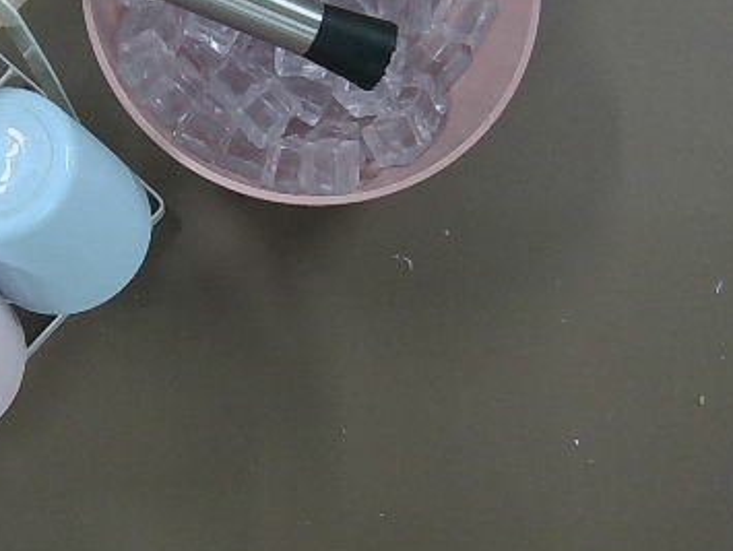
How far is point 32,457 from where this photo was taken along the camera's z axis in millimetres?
459

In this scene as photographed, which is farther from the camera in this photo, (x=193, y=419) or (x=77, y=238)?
(x=193, y=419)

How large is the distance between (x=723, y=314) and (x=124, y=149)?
1.058ft

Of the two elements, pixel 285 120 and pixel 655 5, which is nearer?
pixel 285 120

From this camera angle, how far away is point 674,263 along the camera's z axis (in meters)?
0.52

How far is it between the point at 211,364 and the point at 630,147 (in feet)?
0.82

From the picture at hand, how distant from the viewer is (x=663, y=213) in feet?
1.72

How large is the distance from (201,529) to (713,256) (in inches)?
11.80

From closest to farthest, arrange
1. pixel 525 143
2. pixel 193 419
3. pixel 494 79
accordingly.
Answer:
pixel 494 79, pixel 193 419, pixel 525 143

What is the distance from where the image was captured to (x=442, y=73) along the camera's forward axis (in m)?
0.47

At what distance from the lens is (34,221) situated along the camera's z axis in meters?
0.32

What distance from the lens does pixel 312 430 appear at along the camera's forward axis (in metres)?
0.48

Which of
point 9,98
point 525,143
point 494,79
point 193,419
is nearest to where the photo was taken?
point 9,98

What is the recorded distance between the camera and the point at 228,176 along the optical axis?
1.327ft

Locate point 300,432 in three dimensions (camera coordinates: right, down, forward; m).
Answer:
(-0.033, 0.078, 0.481)

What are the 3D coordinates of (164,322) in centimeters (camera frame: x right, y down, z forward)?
(-10.1, 2.4, 47.6)

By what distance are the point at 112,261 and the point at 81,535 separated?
166 millimetres

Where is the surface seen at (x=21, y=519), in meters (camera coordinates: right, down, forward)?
(-0.167, 0.118, 0.455)

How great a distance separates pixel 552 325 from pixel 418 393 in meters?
0.08

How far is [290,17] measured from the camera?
1.316ft

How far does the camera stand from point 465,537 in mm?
489

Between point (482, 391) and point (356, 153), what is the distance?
14.3 cm

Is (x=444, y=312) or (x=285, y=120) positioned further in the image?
(x=444, y=312)
